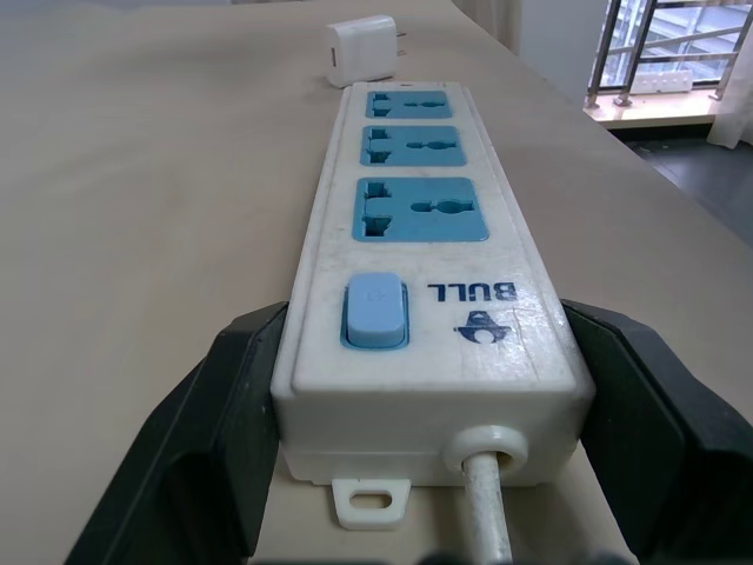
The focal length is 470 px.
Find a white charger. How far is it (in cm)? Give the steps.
Pixel: (361, 46)
Edge pixels: (329, 57), (396, 44)
Size in pixels = sqrt((396 - 329)**2 + (57 - 44)**2) = 68 px
Actual size ~ 4.4 cm
Depth = focal length * actual size / size in pixels = 470 * 4.4 / 68 = 30.4 cm
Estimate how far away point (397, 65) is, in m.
0.331
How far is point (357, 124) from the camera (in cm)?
17.1
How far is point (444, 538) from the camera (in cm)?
8.7
